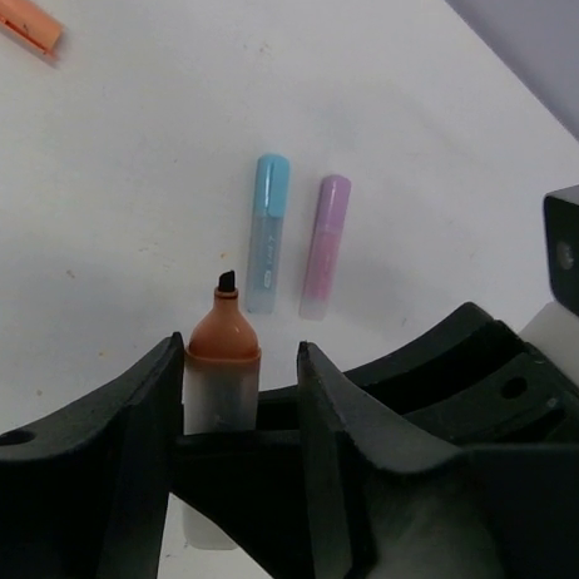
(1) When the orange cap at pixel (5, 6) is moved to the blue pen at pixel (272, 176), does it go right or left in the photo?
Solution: Right
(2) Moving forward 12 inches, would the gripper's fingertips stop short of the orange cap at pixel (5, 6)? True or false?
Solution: False
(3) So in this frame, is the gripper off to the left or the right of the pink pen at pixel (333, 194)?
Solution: Left
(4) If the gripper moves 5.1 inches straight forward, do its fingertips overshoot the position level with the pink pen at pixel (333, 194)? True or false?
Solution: False
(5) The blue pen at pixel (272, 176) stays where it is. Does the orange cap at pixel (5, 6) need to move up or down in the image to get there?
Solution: Down
